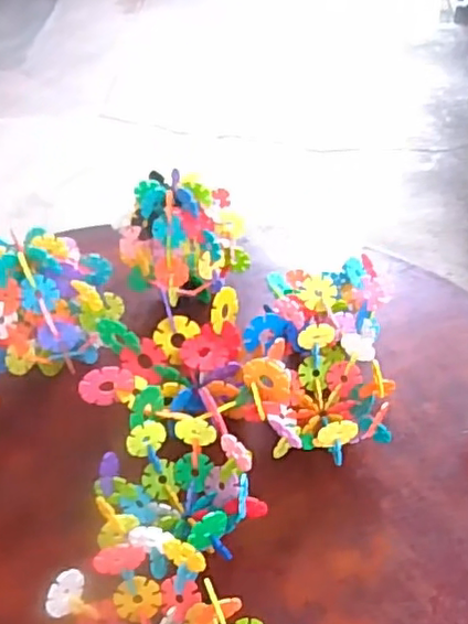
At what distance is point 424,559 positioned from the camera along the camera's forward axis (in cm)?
46.3

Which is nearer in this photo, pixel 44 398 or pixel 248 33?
pixel 44 398

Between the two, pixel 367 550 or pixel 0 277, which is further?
pixel 0 277

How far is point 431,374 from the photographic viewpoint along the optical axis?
61.5cm

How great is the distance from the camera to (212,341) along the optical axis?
608 millimetres

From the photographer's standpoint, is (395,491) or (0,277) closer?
(395,491)

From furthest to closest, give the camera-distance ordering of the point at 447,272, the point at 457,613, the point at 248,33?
the point at 248,33
the point at 447,272
the point at 457,613

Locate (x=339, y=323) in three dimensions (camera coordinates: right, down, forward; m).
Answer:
(0.095, 0.012, 0.579)

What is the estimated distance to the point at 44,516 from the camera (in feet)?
1.80

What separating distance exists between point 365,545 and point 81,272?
0.34 m

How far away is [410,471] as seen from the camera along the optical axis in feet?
1.73

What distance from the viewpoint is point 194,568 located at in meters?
0.42

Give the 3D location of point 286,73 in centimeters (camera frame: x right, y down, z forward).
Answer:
(18.2, -69.8, 217.1)

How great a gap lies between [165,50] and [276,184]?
72.9 centimetres

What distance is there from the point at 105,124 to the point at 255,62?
0.55m

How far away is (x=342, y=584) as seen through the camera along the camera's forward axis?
45.7 cm

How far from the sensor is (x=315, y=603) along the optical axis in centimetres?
44.9

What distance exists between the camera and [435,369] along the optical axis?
61.9 centimetres

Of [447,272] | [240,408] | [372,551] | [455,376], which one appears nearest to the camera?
[372,551]

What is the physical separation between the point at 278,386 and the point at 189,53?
1.91m

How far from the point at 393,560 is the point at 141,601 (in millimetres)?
190

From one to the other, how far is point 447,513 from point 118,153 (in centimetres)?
157.3

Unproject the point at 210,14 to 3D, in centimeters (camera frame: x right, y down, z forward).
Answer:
(-4.5, -92.6, 240.4)
